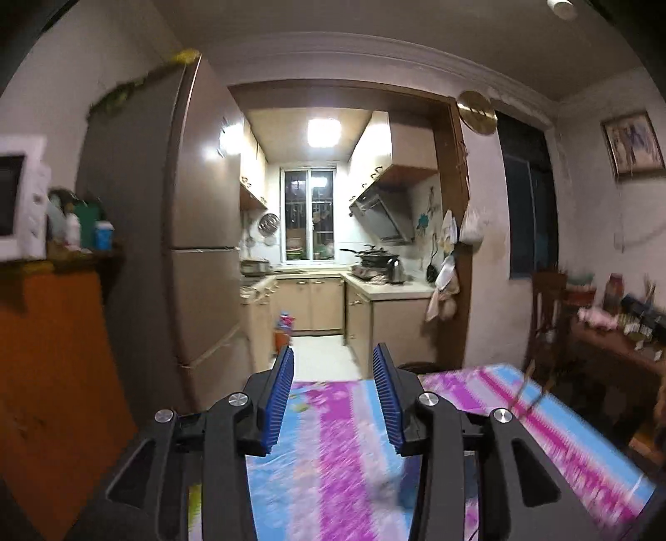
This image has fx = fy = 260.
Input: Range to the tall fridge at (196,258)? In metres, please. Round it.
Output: About 0.8 m
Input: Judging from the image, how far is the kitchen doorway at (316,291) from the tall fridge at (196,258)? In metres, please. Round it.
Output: About 2.4 m
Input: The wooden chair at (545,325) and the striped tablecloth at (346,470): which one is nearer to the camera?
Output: The striped tablecloth
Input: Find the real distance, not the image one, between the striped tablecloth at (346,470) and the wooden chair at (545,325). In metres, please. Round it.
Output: About 2.0 m
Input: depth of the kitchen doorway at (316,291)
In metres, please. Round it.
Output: About 3.1 m
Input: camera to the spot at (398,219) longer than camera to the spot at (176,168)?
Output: Yes
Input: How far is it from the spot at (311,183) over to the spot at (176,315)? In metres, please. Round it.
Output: About 3.2 m
